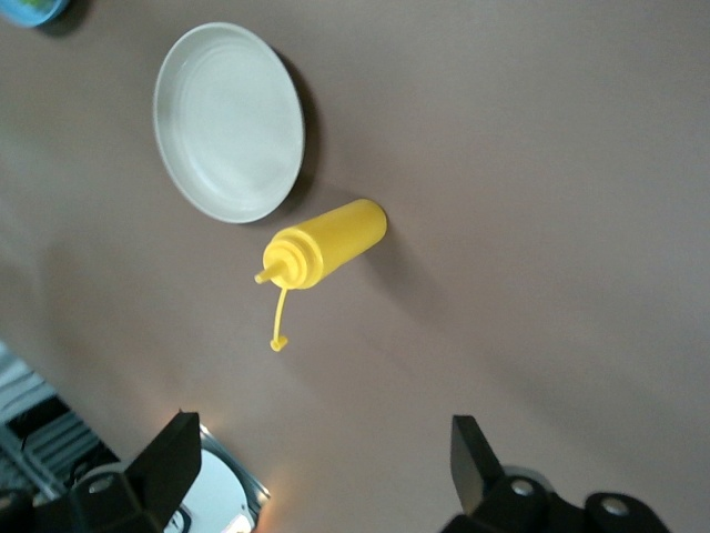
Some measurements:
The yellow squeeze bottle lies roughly 17.9 cm from the fingertips.
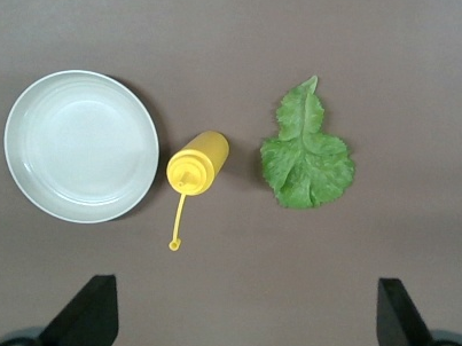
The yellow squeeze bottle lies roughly 27.8 cm from the fingertips.
